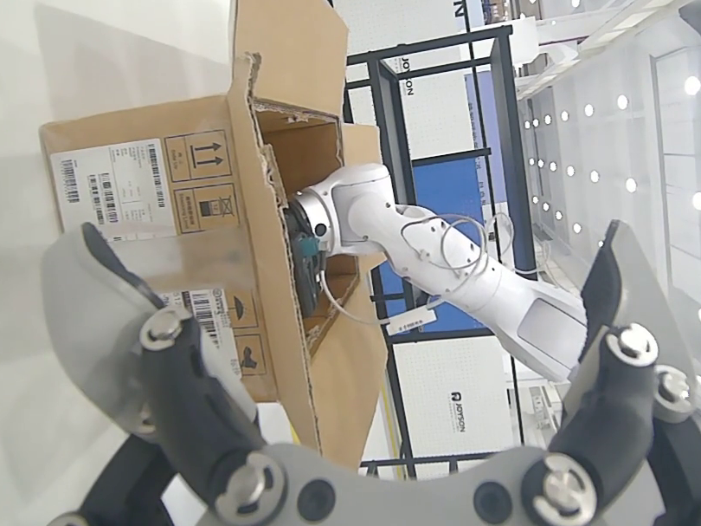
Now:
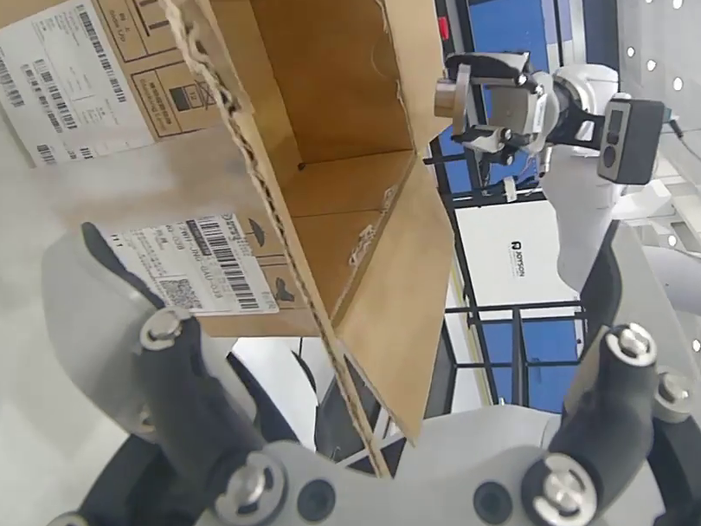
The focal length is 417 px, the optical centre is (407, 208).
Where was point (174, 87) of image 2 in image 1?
[203, 200]
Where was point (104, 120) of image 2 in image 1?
[142, 218]
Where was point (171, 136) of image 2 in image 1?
[191, 233]
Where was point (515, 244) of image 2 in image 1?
[455, 396]
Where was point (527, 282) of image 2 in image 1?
[467, 437]
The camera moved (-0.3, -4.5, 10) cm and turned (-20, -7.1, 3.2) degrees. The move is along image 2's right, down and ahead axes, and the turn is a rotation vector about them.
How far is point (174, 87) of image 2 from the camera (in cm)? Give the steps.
Match in image 1: (203, 200)
Lens distortion: small
Without the rotation = (203, 200) rotated by (20, 7.1, -3.2) degrees = (249, 62)
Parallax in x = 249 - 174 = 75 px
Pixels from centre = 249 - 407 = -158 px
Depth = (focal length * move right - pixels from centre * move ahead) / parallax = (417 * (-0.3) - (-158) * 10) / 75 = (-125.1 - (-1580)) / 75 = 1454.9 / 75 = 19.4 cm
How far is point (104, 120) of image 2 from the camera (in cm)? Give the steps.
Match in image 1: (142, 218)
Lens distortion: too large to triangulate
Depth by eye: about 20.9 cm
